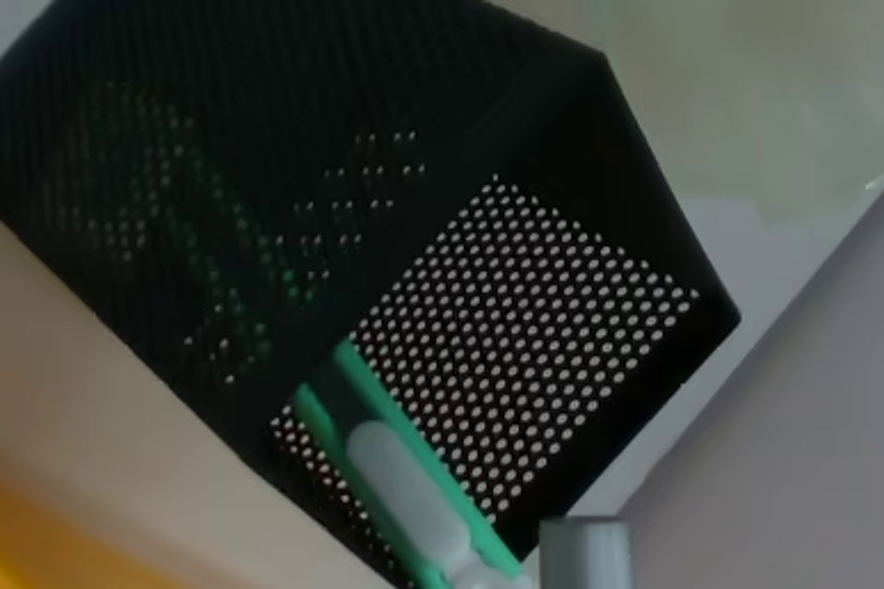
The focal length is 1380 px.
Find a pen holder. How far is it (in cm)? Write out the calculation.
Location: (263, 259)
Edge pixels: (179, 396), (523, 21)
Apparent size = √((523 - 179)² + (396 - 21)²) = 509 px
True size ≈ 7.0 cm
Distance from the camera = focal length · true size / apparent size = 1380 · 7.0 / 509 = 19.0 cm
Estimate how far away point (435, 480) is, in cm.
22.7
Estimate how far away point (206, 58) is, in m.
0.224
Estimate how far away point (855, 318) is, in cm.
43.7
